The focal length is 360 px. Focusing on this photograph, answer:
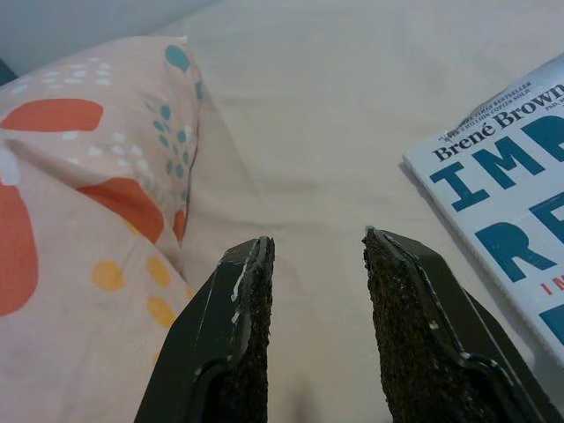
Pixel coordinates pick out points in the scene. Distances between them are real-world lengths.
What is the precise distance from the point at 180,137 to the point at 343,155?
16.0cm

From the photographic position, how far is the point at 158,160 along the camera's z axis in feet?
0.904

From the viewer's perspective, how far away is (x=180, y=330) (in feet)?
0.224

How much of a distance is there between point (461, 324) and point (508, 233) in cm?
20.4

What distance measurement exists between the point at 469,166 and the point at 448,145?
2.9 centimetres

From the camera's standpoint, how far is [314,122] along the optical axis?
375 mm

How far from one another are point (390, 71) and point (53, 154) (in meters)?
0.334

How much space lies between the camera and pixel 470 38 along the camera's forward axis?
377 millimetres

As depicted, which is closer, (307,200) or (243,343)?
(243,343)

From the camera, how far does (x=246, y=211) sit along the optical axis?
331 mm

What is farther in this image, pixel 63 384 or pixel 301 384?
pixel 301 384

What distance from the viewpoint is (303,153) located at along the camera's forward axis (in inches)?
13.79

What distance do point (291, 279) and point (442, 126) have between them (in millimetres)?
188

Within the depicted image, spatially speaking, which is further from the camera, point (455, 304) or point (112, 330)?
point (112, 330)

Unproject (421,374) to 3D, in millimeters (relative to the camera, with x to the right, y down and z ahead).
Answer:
(27, 30, 68)

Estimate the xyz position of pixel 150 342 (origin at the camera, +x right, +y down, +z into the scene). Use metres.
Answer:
(-0.056, 0.054, 0.152)

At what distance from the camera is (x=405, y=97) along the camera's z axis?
349 mm

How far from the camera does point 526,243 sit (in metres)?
0.223

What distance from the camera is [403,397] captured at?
7.8cm

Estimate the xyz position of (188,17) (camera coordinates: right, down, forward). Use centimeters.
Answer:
(-21.6, -46.7, 82.0)

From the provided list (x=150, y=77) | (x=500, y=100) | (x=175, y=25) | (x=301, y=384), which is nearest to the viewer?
(x=301, y=384)

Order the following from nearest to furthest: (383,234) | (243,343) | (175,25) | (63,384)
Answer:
(243,343) < (383,234) < (63,384) < (175,25)

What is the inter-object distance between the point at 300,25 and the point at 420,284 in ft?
1.850
